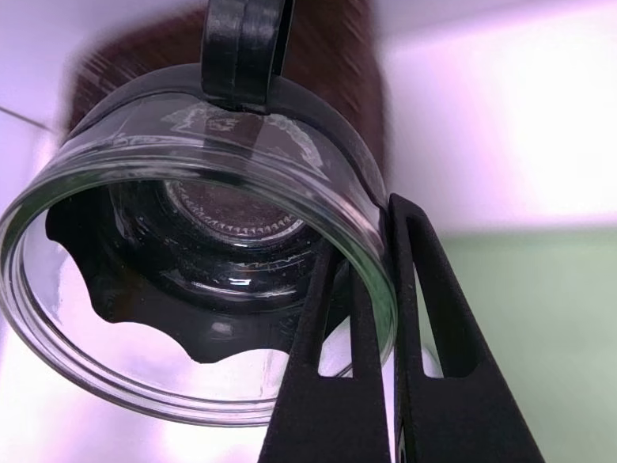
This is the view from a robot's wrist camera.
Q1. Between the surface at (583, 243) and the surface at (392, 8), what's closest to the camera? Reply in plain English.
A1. Pretty sure it's the surface at (583, 243).

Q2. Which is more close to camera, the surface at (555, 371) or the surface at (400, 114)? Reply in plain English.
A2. The surface at (555, 371) is in front.

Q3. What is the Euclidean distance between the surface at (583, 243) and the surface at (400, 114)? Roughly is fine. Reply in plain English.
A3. It's about 7 inches.

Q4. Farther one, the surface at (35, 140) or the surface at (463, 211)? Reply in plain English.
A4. The surface at (35, 140) is deeper.

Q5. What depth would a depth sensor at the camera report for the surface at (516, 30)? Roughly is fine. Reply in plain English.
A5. Around 15 inches.

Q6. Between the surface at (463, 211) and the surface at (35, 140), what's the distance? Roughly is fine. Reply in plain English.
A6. Roughly 22 inches in a straight line.

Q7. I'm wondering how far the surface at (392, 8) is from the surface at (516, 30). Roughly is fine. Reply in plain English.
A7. Just about 4 inches.

